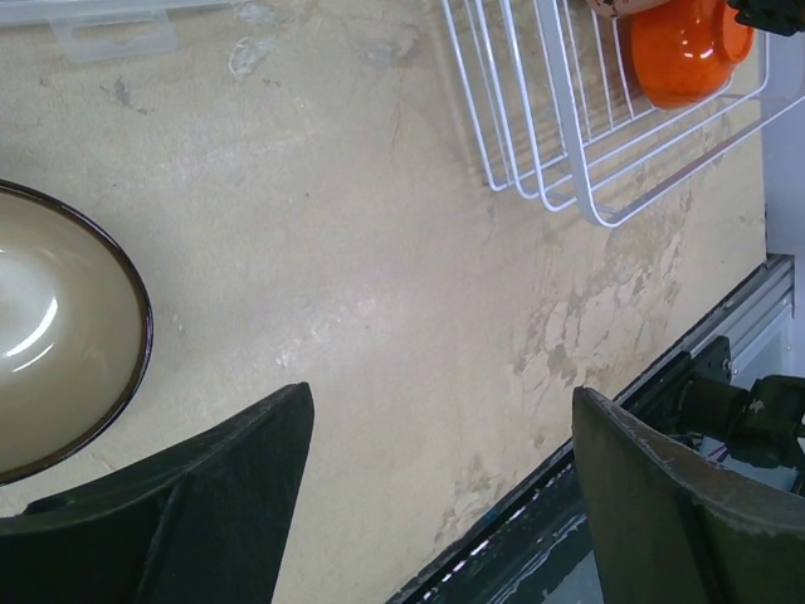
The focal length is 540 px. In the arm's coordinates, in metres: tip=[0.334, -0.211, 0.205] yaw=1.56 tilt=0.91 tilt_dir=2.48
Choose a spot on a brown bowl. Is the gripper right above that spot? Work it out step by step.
Brown bowl: pixel (39, 315)
Where the gripper would land: (236, 303)
Gap right in the picture ~ -0.086 m
Gap up in the picture ~ 0.002 m
Picture right, in the arm's axes = (cos(yaw), sin(yaw)) = (cos(1.56), sin(1.56)) = (0.011, 1.000)
Picture up, in the arm's axes = (-sin(yaw), cos(yaw)) = (-1.000, 0.011)
Move = gap right * picture right + gap up * picture up = -0.086 * (0.011, 1.000) + 0.002 * (-1.000, 0.011) = (-0.003, -0.086) m
Goal = tip + move = (0.334, -0.211) + (-0.003, -0.086) = (0.331, -0.297) m
Distance to move = sqrt((-0.003)**2 + (-0.086)**2) = 0.086 m
Lined up (within 0.02 m)? 0.086 >= 0.02, so no
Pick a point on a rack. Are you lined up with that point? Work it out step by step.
Rack: pixel (580, 156)
Where the gripper would land: (236, 303)
Gap right in the picture ~ 0.148 m
Gap up in the picture ~ 0.081 m
Picture right, in the arm's axes = (cos(yaw), sin(yaw)) = (cos(1.56), sin(1.56)) = (0.011, 1.000)
Picture up, in the arm's axes = (-sin(yaw), cos(yaw)) = (-1.000, 0.011)
Move = gap right * picture right + gap up * picture up = 0.148 * (0.011, 1.000) + 0.081 * (-1.000, 0.011) = (-0.079, 0.149) m
Goal = tip + move = (0.334, -0.211) + (-0.079, 0.149) = (0.255, -0.062) m
Distance to move = sqrt((-0.079)**2 + 0.149**2) = 0.169 m
Lined up (within 0.02 m)? 0.169 >= 0.02, so no
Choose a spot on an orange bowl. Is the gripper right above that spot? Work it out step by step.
Orange bowl: pixel (692, 43)
Where the gripper would land: (236, 303)
Gap right in the picture ~ 0.320 m
Gap up in the picture ~ 0.180 m
Picture right, in the arm's axes = (cos(yaw), sin(yaw)) = (cos(1.56), sin(1.56)) = (0.011, 1.000)
Picture up, in the arm's axes = (-sin(yaw), cos(yaw)) = (-1.000, 0.011)
Move = gap right * picture right + gap up * picture up = 0.320 * (0.011, 1.000) + 0.180 * (-1.000, 0.011) = (-0.176, 0.322) m
Goal = tip + move = (0.334, -0.211) + (-0.176, 0.322) = (0.158, 0.111) m
Distance to move = sqrt((-0.176)**2 + 0.322**2) = 0.367 m
Lined up (within 0.02 m)? 0.367 >= 0.02, so no
